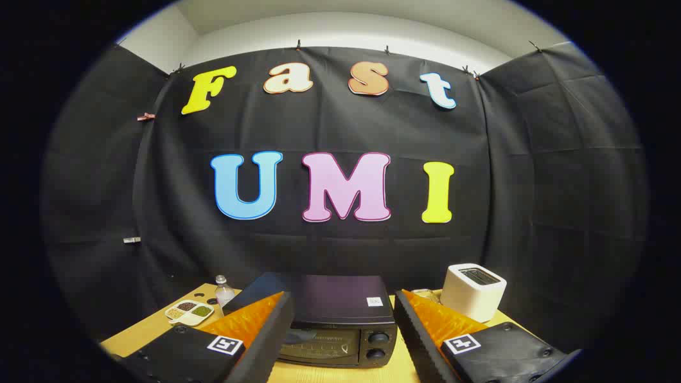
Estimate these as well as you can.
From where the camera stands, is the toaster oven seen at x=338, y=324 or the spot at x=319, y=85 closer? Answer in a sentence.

Of the toaster oven seen at x=338, y=324 and the spot at x=319, y=85, nearest the camera position is the toaster oven seen at x=338, y=324.

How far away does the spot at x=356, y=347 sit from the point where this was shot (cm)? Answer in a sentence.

The range from the camera to the spot at x=356, y=347 is 28 centimeters.

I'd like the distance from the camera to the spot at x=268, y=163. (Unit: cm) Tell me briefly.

The depth of the spot at x=268, y=163 is 84 centimeters.

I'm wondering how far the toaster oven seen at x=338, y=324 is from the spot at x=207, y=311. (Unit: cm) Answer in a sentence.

The 3D distance between the spot at x=207, y=311 and the toaster oven seen at x=338, y=324 comes to 52 centimeters.

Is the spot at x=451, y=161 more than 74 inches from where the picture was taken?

no

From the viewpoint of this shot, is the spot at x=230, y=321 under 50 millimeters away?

no

